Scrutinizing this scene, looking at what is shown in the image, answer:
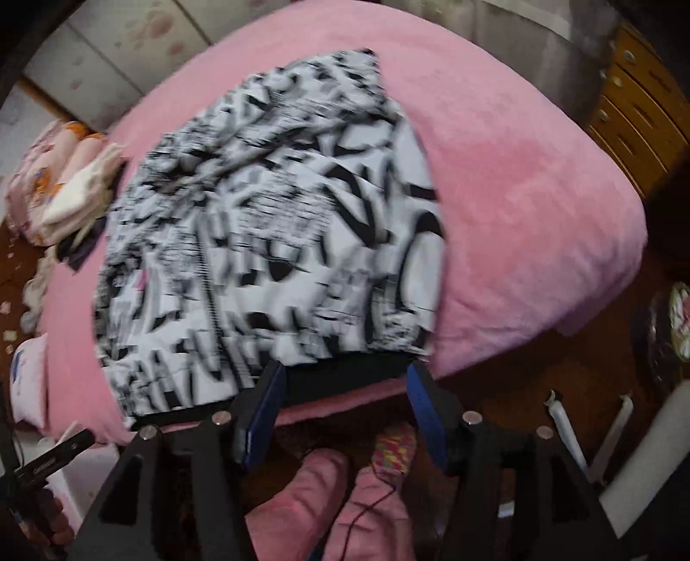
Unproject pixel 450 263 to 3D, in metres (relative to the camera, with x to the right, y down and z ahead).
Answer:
(0.092, -0.029, 0.221)

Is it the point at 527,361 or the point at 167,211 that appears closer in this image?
the point at 167,211

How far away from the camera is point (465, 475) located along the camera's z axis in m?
0.053

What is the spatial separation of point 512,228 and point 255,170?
292 mm

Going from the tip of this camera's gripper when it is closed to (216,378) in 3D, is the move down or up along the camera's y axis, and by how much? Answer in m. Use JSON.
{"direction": "down", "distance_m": 0.050}

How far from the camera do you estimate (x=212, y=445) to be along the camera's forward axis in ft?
0.201

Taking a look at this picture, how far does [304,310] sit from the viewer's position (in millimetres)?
227

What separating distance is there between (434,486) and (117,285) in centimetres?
93.5

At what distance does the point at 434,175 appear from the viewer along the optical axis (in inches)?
9.30

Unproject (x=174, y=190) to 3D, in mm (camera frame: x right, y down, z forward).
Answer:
(-258, -158, 317)

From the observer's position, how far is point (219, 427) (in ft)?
0.228

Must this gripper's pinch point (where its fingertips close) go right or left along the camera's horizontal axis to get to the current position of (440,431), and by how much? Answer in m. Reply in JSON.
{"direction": "right", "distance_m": 0.029}

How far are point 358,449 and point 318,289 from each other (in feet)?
2.109

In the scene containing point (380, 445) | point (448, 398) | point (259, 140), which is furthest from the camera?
point (380, 445)

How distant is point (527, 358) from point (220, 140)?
3.005 feet

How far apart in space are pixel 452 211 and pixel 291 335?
18.6 cm

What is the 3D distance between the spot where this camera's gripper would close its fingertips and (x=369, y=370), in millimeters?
93

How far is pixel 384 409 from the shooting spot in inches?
27.41

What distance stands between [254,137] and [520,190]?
32.9 cm

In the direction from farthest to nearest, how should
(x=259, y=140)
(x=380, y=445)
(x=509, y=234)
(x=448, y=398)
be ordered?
1. (x=380, y=445)
2. (x=259, y=140)
3. (x=509, y=234)
4. (x=448, y=398)

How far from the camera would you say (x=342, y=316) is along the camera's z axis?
219 millimetres

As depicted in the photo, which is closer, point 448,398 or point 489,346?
point 448,398

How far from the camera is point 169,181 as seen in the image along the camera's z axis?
12.48 inches

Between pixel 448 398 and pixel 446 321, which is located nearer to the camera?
pixel 448 398

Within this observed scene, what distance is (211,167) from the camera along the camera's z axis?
305mm

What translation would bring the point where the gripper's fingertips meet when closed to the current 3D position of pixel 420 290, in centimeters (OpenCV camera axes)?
(5.9, -4.1, 7.9)

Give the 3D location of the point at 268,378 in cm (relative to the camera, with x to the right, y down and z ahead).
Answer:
(-3.1, 3.3, 10.0)
